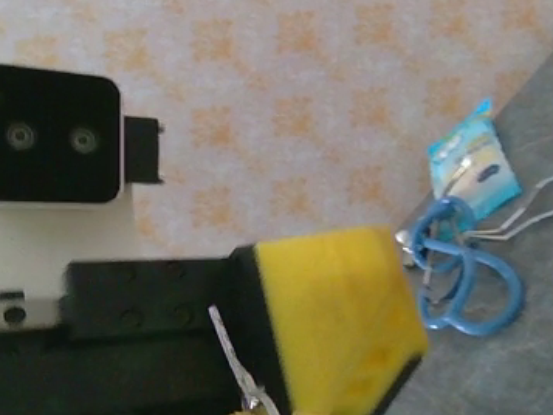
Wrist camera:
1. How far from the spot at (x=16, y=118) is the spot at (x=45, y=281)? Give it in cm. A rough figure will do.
roughly 5 cm
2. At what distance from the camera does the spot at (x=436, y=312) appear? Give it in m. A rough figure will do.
roughly 0.48 m
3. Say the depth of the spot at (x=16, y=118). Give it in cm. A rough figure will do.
roughly 18 cm
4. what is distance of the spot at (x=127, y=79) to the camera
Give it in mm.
roughly 660 mm
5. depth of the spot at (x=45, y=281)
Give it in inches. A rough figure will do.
roughly 7 in
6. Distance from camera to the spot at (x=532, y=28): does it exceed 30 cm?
yes
